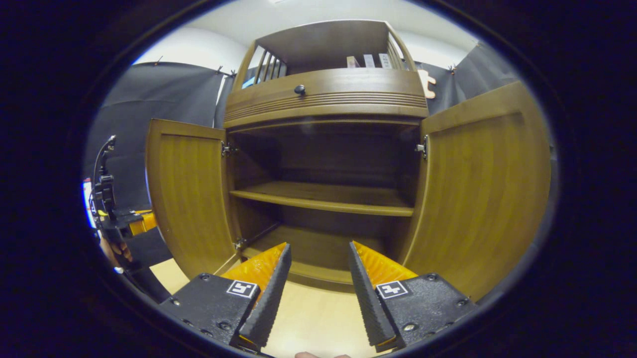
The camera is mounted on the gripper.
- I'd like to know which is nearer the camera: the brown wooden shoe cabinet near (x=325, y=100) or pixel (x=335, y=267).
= brown wooden shoe cabinet near (x=325, y=100)
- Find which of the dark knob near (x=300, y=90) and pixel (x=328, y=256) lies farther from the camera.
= pixel (x=328, y=256)
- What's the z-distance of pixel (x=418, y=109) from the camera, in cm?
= 24.9
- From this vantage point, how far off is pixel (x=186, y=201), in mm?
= 300
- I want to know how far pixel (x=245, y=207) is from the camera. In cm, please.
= 52.0
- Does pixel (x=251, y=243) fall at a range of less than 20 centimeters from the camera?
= No.
